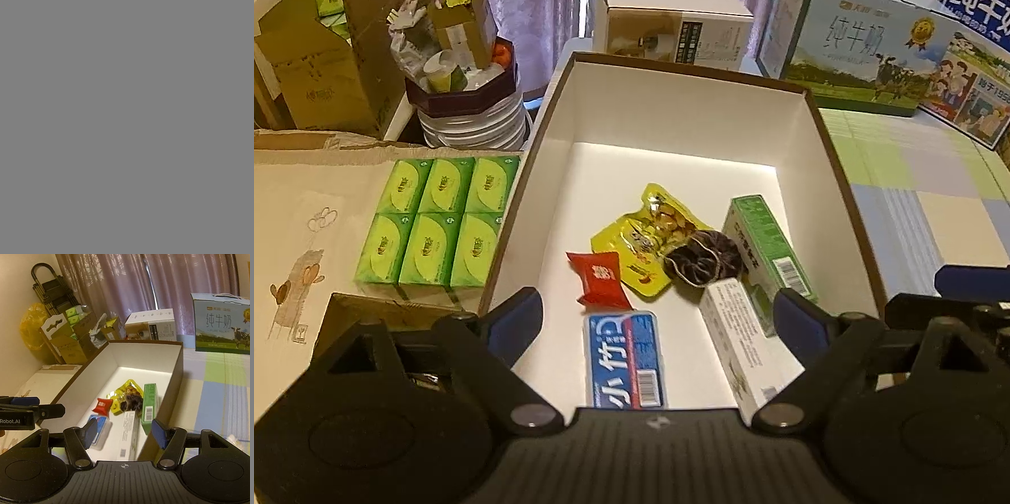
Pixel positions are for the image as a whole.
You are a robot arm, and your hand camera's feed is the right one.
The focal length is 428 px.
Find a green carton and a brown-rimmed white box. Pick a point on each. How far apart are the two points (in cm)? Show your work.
Green carton: pixel (763, 251), depth ≈ 31.7 cm
Brown-rimmed white box: pixel (670, 126), depth ≈ 43.3 cm
Offset in the image plane ≈ 13.2 cm
Depth offset = 43.3 − 31.7 = 11.6 cm
Straight-line distance = √(offset in the image plane² + depth offset²) = √(13.2² + 11.6²) = 17.6 cm
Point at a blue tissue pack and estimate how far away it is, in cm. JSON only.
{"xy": [627, 359], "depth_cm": 26.6}
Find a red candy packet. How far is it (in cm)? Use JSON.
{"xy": [599, 279], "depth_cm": 31.4}
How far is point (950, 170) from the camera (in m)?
0.52
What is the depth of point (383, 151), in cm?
74.5
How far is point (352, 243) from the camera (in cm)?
59.3
